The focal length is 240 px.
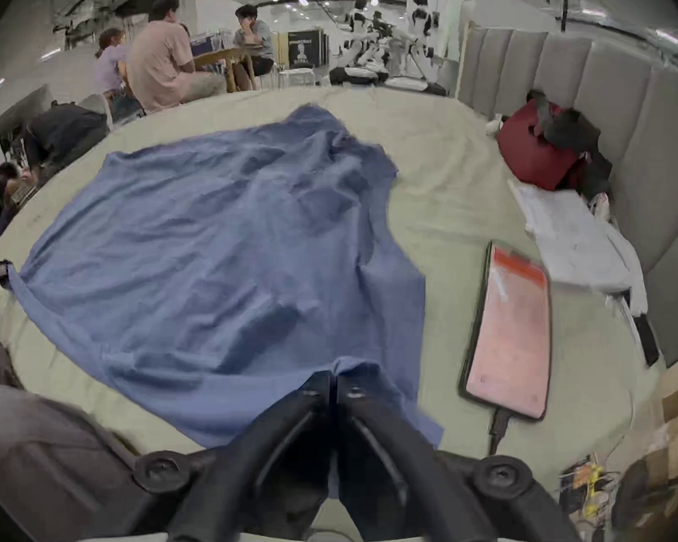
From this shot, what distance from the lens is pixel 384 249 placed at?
0.21 m

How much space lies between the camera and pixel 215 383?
4.92 inches

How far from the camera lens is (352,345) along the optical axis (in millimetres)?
151

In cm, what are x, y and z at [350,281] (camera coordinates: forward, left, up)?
(18.5, -0.9, -0.8)

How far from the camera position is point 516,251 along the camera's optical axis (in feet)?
0.70

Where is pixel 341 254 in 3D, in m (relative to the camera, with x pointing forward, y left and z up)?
(0.202, -0.002, 0.014)

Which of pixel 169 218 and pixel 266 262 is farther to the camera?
pixel 169 218

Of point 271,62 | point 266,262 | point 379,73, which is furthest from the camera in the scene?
point 379,73

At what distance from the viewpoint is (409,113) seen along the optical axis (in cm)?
51.9

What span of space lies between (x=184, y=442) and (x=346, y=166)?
0.994 feet

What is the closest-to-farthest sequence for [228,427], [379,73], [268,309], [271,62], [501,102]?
1. [228,427]
2. [268,309]
3. [501,102]
4. [271,62]
5. [379,73]

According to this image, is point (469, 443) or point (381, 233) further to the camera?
point (381, 233)

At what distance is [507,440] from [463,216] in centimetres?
23.0

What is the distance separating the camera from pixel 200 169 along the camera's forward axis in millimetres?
302

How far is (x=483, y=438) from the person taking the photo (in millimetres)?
116

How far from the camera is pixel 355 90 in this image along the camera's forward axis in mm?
710

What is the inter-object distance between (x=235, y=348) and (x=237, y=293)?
4.9 centimetres

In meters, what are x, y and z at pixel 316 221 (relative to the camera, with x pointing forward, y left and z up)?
(0.228, 0.022, 0.048)

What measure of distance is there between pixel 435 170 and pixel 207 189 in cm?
31.7

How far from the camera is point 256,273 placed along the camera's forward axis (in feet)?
0.61

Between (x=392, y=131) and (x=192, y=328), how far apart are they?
46.2cm

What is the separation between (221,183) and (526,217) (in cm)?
40.8

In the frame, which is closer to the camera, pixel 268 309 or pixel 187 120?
pixel 268 309
